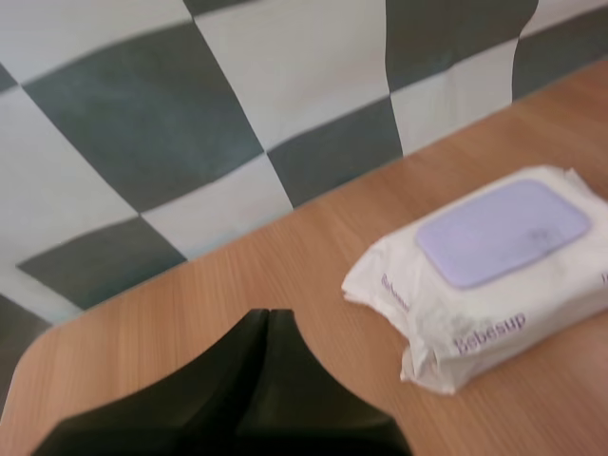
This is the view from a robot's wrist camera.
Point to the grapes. not found
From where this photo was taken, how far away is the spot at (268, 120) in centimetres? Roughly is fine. 39
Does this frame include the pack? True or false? true
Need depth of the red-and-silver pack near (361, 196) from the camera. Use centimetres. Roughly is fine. not visible
